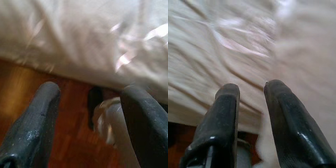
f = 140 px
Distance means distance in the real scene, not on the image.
The distance of the spot at pixel (79, 131) from the spot at pixel (76, 17) is about 24.2 inches.
The spot at pixel (92, 56) appears at a camera distance of 9.0 inches.
The distance from the camera to the spot at pixel (85, 107) is 28.5 inches.
The camera is separated from the spot at pixel (106, 21) by 8.4 inches.
Of the spot at pixel (32, 43) and the spot at pixel (79, 131), the one sitting further away is the spot at pixel (79, 131).
Measured from the camera, the spot at pixel (76, 17) is 8.6 inches away.
From the lens, the spot at pixel (38, 29) is about 9.0 inches away.
